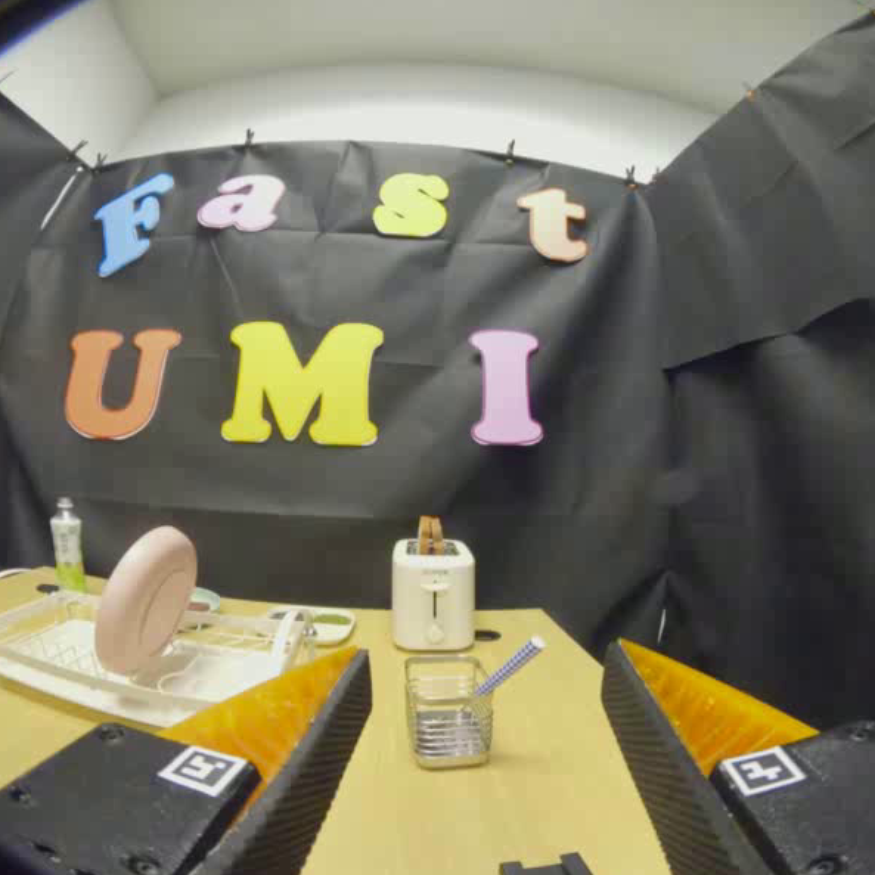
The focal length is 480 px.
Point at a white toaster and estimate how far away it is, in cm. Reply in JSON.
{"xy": [430, 576], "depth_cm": 65.0}
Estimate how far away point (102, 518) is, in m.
0.821
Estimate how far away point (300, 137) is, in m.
1.015
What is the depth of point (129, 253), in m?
0.857
